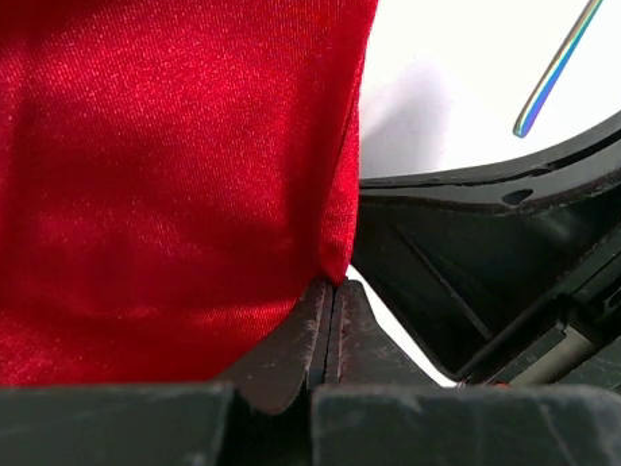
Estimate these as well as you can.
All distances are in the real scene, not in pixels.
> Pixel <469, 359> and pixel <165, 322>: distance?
Estimated: 98 millimeters.
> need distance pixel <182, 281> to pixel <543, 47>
They're about 185 millimeters apart.
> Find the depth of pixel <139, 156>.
Estimated at 152 millimeters.
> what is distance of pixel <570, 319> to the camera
I'd estimate 129 millimeters.
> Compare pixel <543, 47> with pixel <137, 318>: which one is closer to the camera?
The closer one is pixel <137, 318>.
